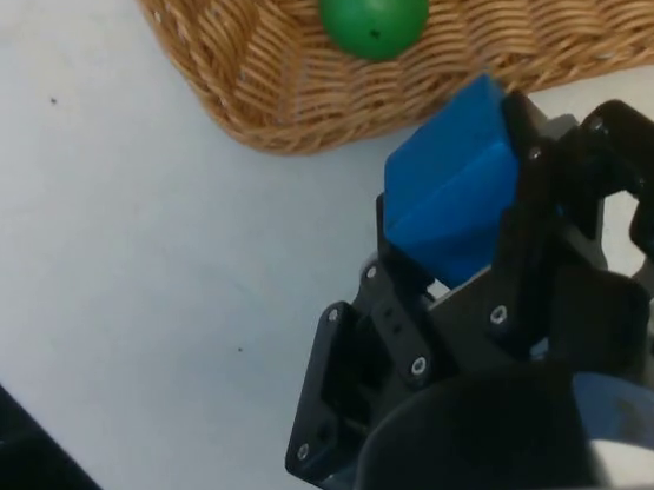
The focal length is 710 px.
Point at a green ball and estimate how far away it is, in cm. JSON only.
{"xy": [375, 11], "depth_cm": 27.1}
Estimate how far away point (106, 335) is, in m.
0.466
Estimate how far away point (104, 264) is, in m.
0.429
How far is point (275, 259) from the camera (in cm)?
41.9
